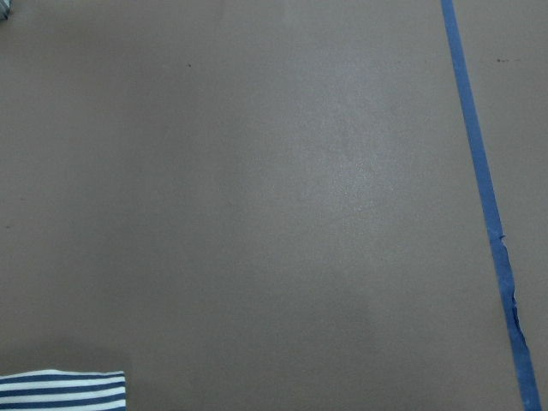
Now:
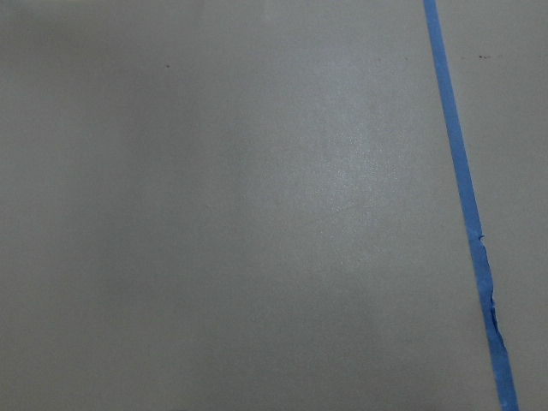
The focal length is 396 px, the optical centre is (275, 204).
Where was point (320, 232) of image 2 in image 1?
[342, 230]
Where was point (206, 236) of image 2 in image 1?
[229, 233]
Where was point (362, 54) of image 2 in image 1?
[382, 56]
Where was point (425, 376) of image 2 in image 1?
[448, 374]
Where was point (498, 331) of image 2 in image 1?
[520, 330]
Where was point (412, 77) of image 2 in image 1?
[431, 79]
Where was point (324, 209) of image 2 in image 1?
[346, 208]
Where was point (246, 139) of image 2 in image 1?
[267, 139]
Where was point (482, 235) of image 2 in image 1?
[503, 236]
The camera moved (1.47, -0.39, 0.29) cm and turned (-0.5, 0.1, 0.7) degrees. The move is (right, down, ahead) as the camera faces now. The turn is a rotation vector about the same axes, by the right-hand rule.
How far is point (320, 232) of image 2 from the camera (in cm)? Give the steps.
Same point in image 1: (342, 230)
Lens distortion: small
Corrected for the turn = (342, 230) rotated by (0.5, -0.1, -0.7) degrees = (342, 226)
Parallax in x = 342 − 320 = 22 px
Pixels from centre = 342 − 275 = 67 px
Depth = (focal length × move right − pixels from centre × move ahead) ÷ parallax = (396 × 1.47 − 67 × 0.29) ÷ 22 = (582.12 − 19.43) ÷ 22 = 562.69 ÷ 22 = 25.6 cm
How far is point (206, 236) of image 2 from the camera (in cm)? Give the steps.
Same point in image 1: (229, 233)
Lens distortion: small
Corrected for the turn = (229, 233) rotated by (0.5, -0.1, -0.7) degrees = (229, 230)
Parallax in x = 229 − 206 = 23 px
Pixels from centre = 229 − 275 = -46 px
Depth = (focal length × move right − pixels from centre × move ahead) ÷ parallax = (396 × 1.47 − (-46) × 0.29) ÷ 23 = (582.12 − (-13.34)) ÷ 23 = 595.46 ÷ 23 = 25.9 cm
